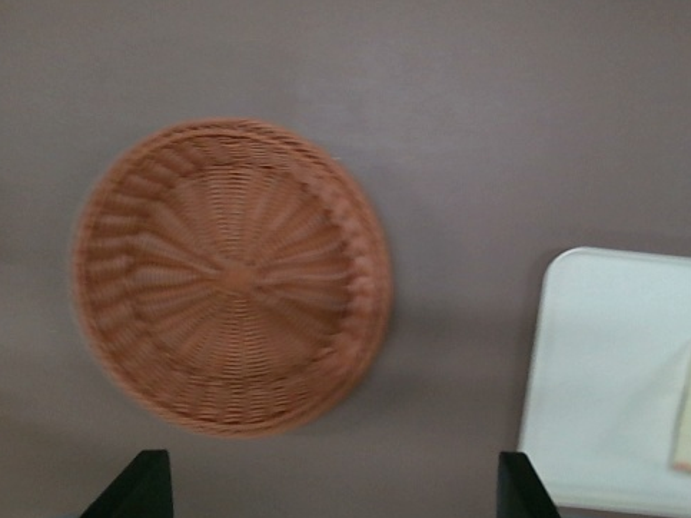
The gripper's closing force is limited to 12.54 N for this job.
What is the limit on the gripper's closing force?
The closing force is limited to 12.54 N.
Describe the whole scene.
An empty round wicker basket sits on a plain grey-brown surface, left of centre. A white tray with rounded corners is cut off by the right edge, with part of a pale object on it. Two dark gripper fingers poke in from the bottom.
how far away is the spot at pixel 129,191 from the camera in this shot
Somewhere near 52.3 centimetres.
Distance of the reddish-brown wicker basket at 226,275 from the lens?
I'd say 55.0 centimetres.
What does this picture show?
It shows a round reddish-brown woven basket and part of a white tray on a plain grey surface, with dark gripper fingers at the bottom edge.
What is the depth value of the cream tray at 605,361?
The camera is 53.7 centimetres from the cream tray at 605,361.
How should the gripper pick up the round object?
Pinch its rim gently.
